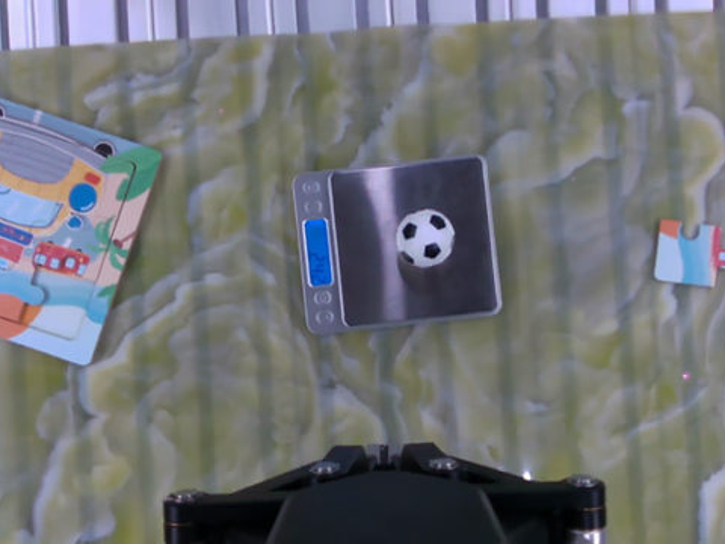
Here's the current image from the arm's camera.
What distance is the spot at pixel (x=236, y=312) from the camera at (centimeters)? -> approx. 46.5 cm
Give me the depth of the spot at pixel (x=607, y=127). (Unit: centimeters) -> approx. 46.2 cm
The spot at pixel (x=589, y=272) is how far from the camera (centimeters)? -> approx. 45.9 cm
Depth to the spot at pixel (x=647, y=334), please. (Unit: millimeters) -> approx. 457 mm
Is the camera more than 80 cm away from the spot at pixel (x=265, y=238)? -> nope
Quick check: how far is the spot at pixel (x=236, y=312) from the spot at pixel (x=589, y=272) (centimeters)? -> approx. 24.2 cm
